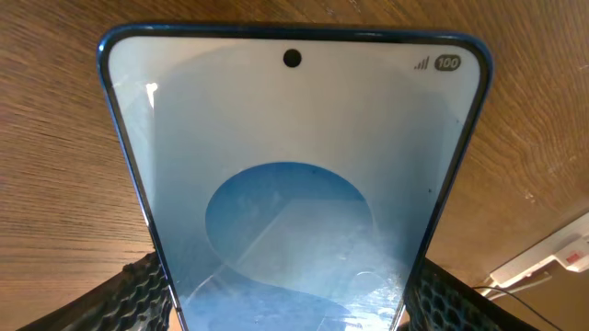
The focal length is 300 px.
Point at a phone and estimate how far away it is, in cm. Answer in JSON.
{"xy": [295, 128], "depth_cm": 6.1}
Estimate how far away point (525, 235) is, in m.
0.440
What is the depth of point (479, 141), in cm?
21.0
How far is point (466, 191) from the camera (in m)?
0.259
